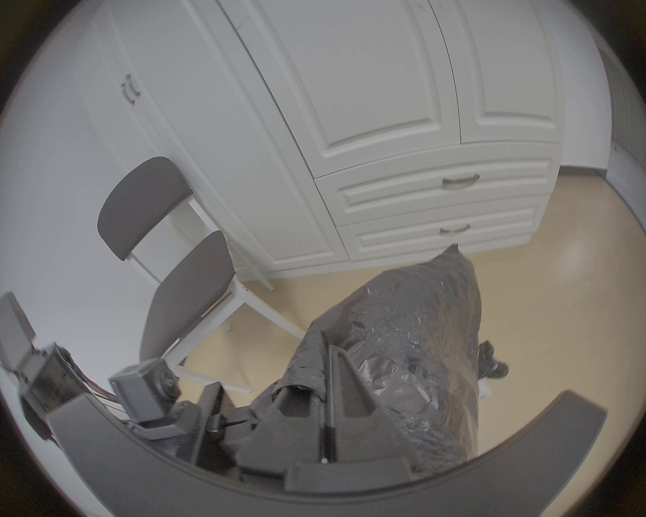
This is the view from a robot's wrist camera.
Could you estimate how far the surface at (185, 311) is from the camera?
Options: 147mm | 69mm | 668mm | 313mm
313mm
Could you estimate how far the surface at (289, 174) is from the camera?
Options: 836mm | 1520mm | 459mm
459mm
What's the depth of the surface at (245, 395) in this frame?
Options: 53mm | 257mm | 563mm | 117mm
563mm
